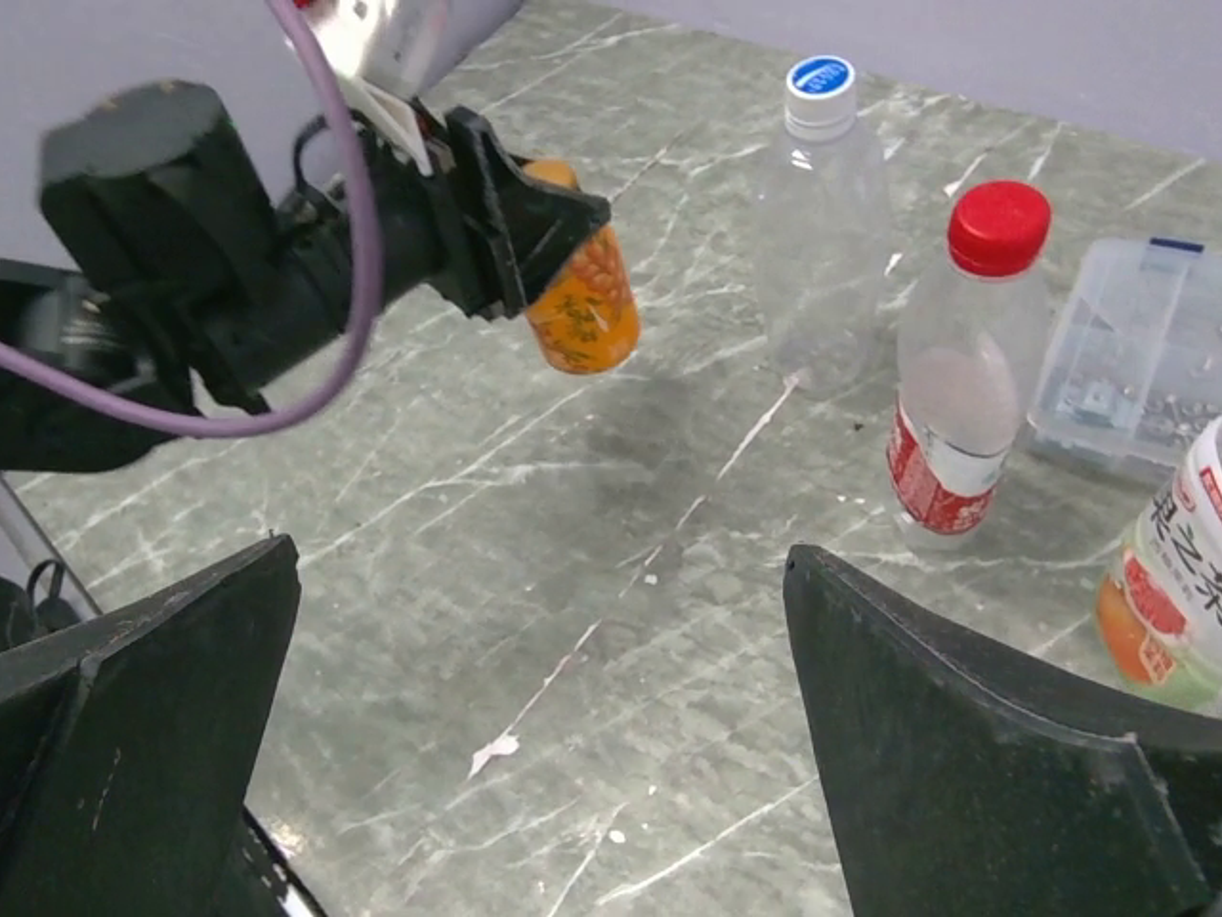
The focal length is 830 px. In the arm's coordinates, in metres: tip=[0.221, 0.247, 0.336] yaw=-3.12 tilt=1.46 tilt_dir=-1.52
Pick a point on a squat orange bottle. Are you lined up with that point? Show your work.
Squat orange bottle: at (585, 314)
Where the gripper would land, going straight down: (743, 841)
Gap right in the image ~ -0.043 m
Gap up in the image ~ 0.244 m
Image right, in the arm's axes = (cos(yaw), sin(yaw)) = (cos(-3.12), sin(-3.12)) = (-1.000, -0.022)
Image up, in the arm's axes = (-sin(yaw), cos(yaw)) = (0.022, -1.000)
Move = gap right * image right + gap up * image up = -0.043 * (-1.000, -0.022) + 0.244 * (0.022, -1.000) = (0.048, -0.243) m
Goal = tip + move = (0.221, 0.247) + (0.048, -0.243) = (0.269, 0.004) m
Distance to move = sqrt(0.048**2 + (-0.243)**2) = 0.248 m
Lined up (within 0.02 m)? 0.248 >= 0.02, so no
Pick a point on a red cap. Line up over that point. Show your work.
Red cap: at (1001, 211)
Where the gripper would land, going straight down: (743, 841)
Gap right in the image ~ 0.134 m
Gap up in the image ~ 0.162 m
Image right, in the arm's axes = (cos(yaw), sin(yaw)) = (cos(-3.12), sin(-3.12)) = (-1.000, -0.022)
Image up, in the arm's axes = (-sin(yaw), cos(yaw)) = (0.022, -1.000)
Move = gap right * image right + gap up * image up = 0.134 * (-1.000, -0.022) + 0.162 * (0.022, -1.000) = (-0.130, -0.165) m
Goal = tip + move = (0.221, 0.247) + (-0.130, -0.165) = (0.091, 0.082) m
Distance to move = sqrt((-0.130)**2 + (-0.165)**2) = 0.210 m
Lined up before moving (within 0.02 m)? 0.210 >= 0.02, so no
